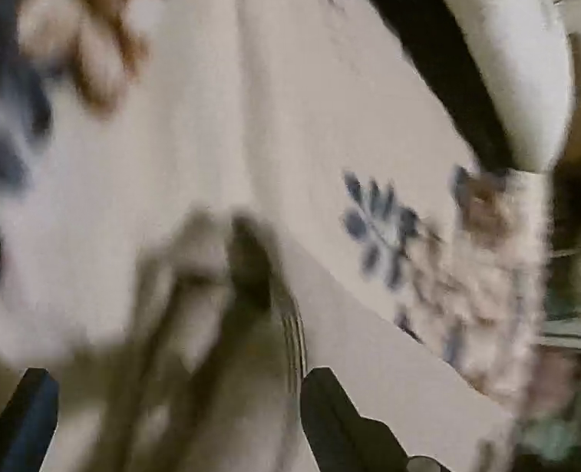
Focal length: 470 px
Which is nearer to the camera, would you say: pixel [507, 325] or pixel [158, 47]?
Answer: pixel [158, 47]
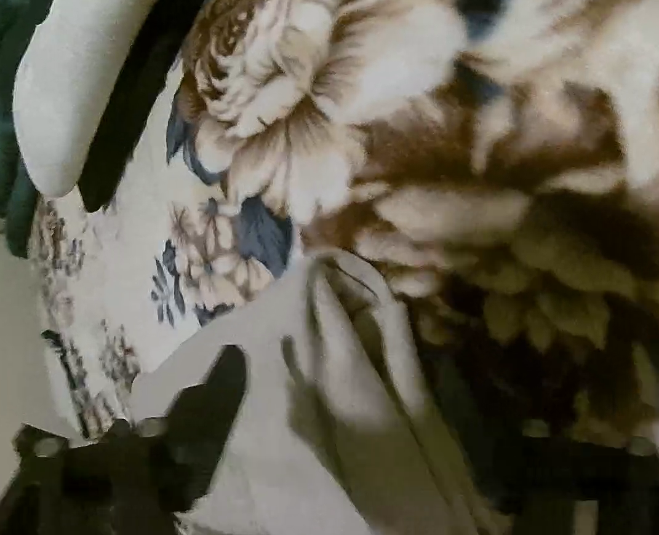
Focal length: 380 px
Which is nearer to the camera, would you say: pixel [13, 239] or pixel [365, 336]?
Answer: pixel [365, 336]
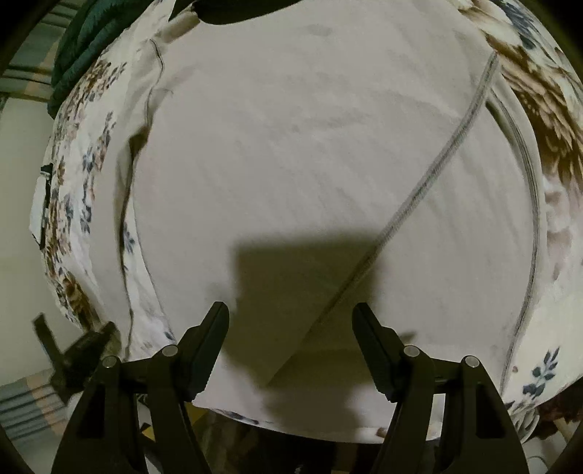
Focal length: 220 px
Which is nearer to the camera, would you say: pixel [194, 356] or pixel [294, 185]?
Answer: pixel [194, 356]
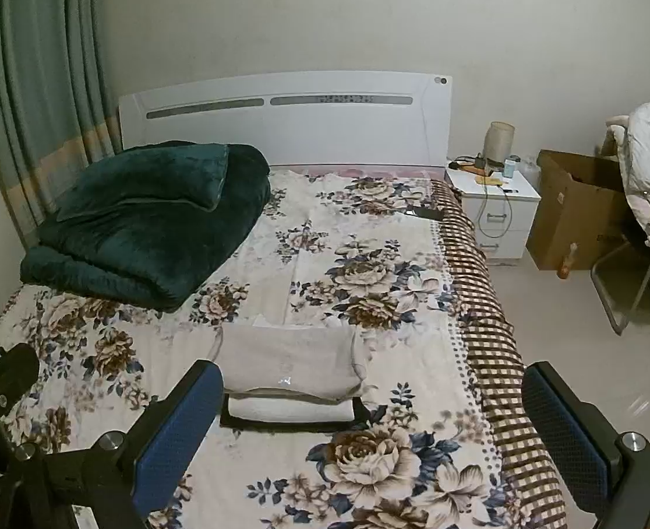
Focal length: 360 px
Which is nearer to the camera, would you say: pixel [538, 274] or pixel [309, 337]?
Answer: pixel [309, 337]
